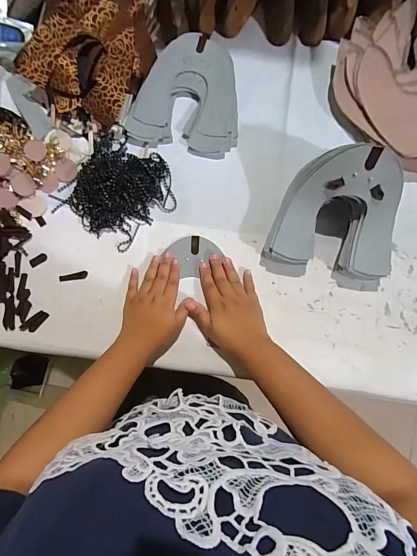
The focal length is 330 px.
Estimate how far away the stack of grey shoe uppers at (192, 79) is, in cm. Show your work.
Endpoints: (195, 32), (195, 155)
Real size ≈ 20.0 cm
Size in the image = 155 − 32 = 123 px
Depth = focal length × real size / size in the image = 330 × 20.0 / 123 = 53.7 cm
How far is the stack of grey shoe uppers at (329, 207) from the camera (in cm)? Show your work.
Endpoints: (368, 143), (338, 286)
Real size ≈ 19.7 cm
Size in the image = √((368 − 338)² + (286 − 143)²) = 146 px
Depth = focal length × real size / size in the image = 330 × 19.7 / 146 = 44.5 cm
